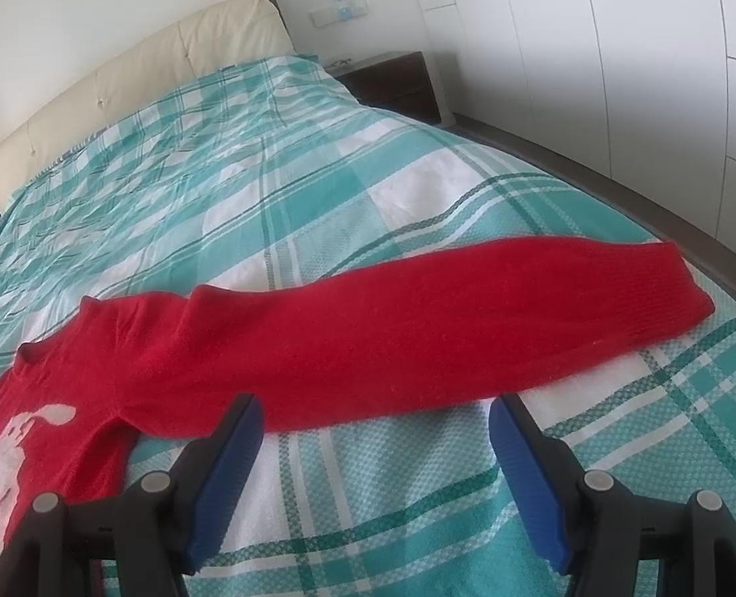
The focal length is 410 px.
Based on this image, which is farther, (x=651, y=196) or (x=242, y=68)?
(x=242, y=68)

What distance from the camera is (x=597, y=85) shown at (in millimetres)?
861

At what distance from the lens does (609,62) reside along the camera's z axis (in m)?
0.77

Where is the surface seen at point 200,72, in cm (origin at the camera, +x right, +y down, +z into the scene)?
(-68.1, -91.1, 137.5)

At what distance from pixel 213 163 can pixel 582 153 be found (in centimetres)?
104.5

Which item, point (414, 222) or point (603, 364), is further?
point (414, 222)

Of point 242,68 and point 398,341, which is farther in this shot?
point 242,68

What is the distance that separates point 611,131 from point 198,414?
1145mm

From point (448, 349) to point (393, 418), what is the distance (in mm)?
40

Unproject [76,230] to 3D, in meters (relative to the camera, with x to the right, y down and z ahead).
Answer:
(-0.754, -0.173, 0.852)

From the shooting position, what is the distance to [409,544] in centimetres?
13.6

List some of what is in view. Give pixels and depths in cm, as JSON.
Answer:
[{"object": "bed", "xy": [304, 183], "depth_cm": 39.6}]

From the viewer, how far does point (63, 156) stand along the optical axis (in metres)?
1.29

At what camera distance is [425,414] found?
17.6cm

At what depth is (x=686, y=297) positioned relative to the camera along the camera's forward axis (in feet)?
0.50

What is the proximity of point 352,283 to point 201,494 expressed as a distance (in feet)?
0.62

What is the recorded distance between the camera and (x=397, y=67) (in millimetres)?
1421

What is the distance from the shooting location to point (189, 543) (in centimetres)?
6.1
